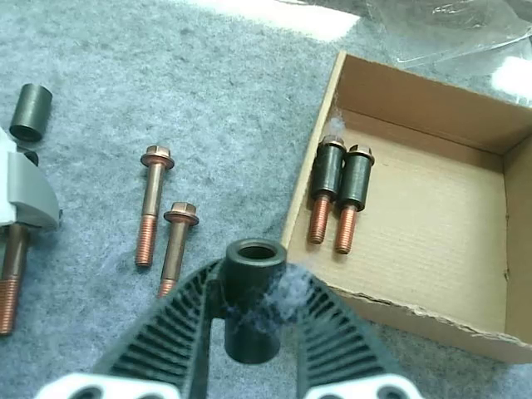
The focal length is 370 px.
Question: Is less or more of the cardboard box @ column 436, row 268 found on the photo's right half than on its left half?
Answer: more

Question: Would the right arm have the shorter reach to the copper bolt @ column 13, row 268, if arms stood at the photo's left and right edges?
Answer: no

Question: In a vertically flipped version of this photo, is the copper bolt @ column 13, row 268 on the right or left?
Answer: left

